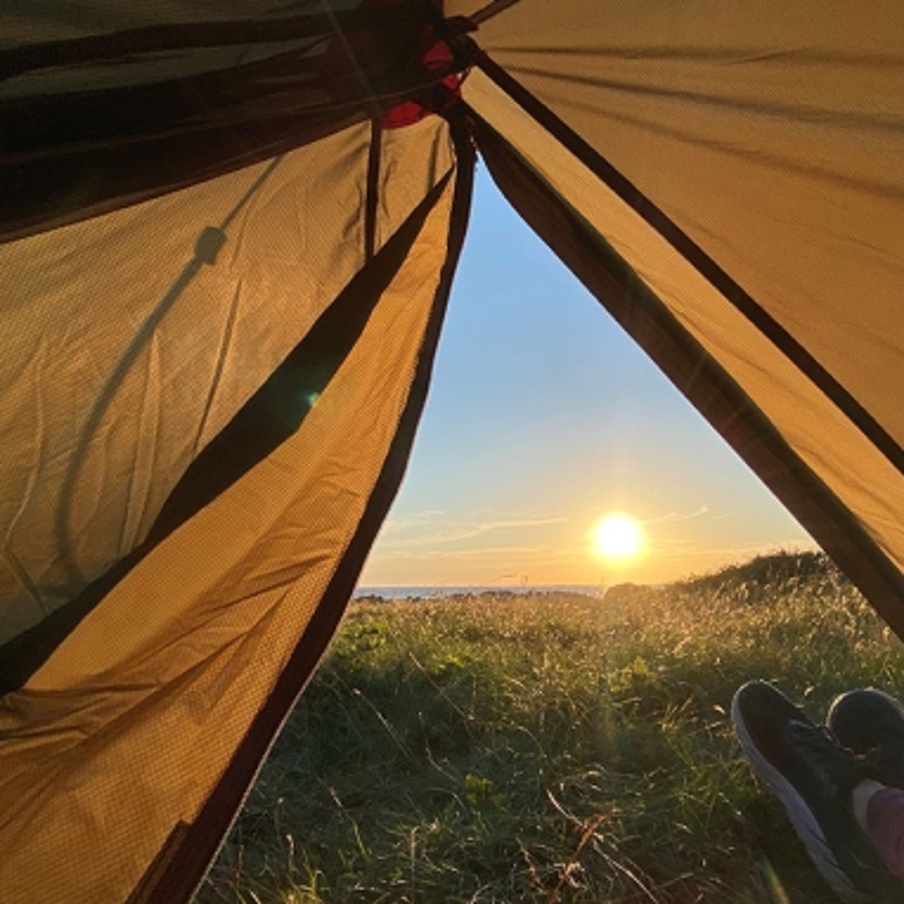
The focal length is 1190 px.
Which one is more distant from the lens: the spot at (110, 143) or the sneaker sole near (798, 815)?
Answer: The sneaker sole near (798, 815) is farther.
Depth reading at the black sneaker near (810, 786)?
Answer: The camera is 126.2cm from the black sneaker near (810, 786).
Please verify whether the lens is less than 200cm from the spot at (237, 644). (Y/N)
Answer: Y.
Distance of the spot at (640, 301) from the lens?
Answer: Estimated at 110.9cm.
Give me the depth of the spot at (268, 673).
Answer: Depth: 103.6cm.
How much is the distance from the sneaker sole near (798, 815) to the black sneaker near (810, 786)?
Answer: roughly 3.5cm
